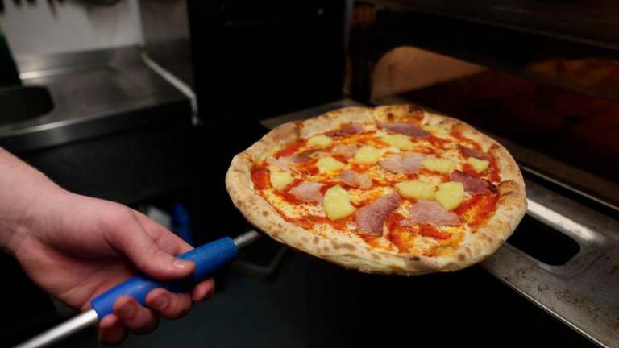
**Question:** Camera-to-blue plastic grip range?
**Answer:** 37.2cm

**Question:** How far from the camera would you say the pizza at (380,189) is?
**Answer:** 51.7cm

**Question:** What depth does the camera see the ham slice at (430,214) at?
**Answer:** 47.1cm

